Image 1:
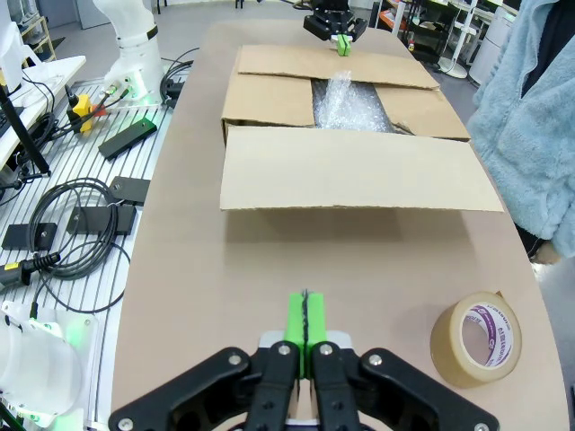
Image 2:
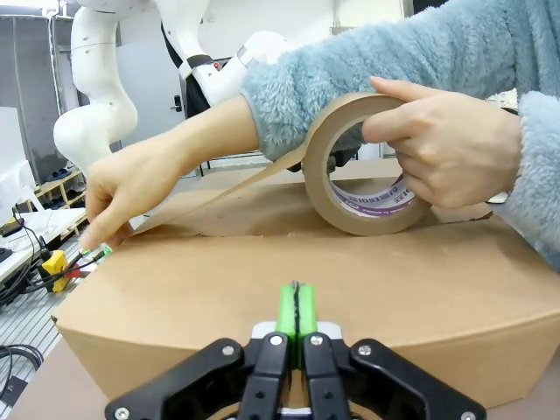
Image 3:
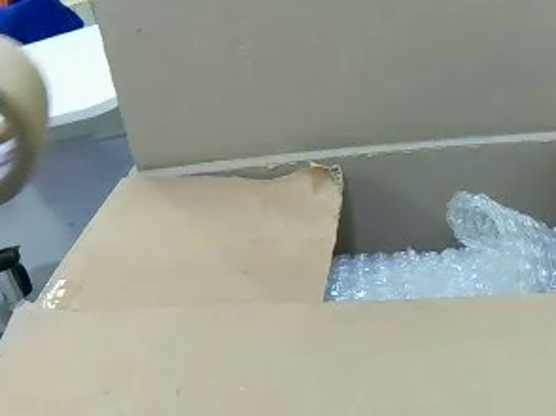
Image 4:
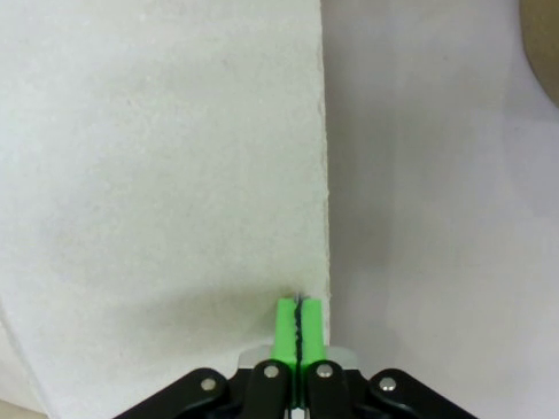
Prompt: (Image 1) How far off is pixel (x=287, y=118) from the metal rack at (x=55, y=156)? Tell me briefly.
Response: approx 677 mm

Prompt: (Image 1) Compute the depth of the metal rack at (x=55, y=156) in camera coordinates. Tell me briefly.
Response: Close to 677 mm.

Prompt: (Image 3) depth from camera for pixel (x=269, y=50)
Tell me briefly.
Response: Estimated at 335 mm.

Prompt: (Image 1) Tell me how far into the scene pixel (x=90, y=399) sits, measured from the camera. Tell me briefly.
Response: Somewhere near 388 mm.

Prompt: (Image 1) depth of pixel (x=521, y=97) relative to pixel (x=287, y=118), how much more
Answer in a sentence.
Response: My estimate is 100 mm.

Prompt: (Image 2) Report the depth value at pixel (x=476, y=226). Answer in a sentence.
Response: The camera is 227 mm from pixel (x=476, y=226).

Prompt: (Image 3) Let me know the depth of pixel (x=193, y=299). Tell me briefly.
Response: Roughly 270 mm.

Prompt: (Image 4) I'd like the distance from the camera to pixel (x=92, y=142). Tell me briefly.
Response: 109 mm, roughly.

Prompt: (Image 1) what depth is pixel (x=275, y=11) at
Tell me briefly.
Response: Depth: 3244 mm.

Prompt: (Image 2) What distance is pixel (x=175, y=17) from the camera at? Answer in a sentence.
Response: Its depth is about 461 mm.

